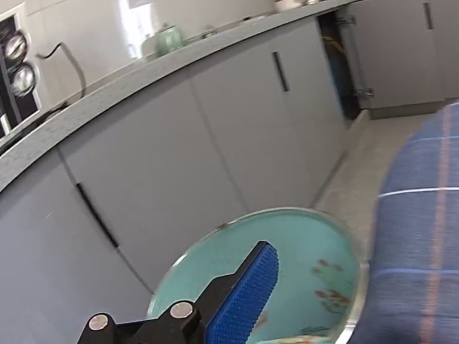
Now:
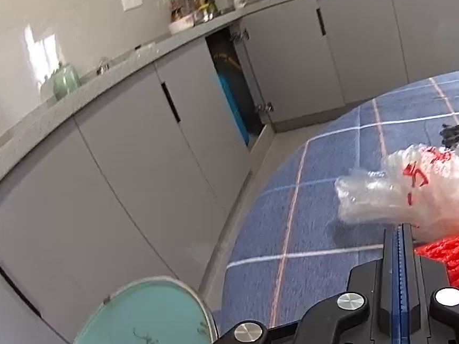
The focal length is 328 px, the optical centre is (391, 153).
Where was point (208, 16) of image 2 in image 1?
[313, 0]
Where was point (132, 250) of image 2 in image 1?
[225, 202]
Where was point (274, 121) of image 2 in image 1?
[372, 107]
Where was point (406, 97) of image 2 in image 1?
out of view
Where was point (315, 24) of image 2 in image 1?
[421, 17]
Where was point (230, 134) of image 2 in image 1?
[331, 111]
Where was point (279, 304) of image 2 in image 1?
[445, 224]
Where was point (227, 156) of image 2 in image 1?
[327, 132]
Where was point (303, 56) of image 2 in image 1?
[408, 48]
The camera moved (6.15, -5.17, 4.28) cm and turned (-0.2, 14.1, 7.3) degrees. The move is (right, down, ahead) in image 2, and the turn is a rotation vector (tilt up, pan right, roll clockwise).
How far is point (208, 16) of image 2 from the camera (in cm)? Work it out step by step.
Match in image 1: (313, 0)
Lens distortion: too large to triangulate
Estimated depth ~ 178.3 cm
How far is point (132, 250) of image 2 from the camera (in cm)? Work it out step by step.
Match in image 1: (225, 202)
Lens distortion: too large to triangulate
Estimated depth ~ 61.7 cm
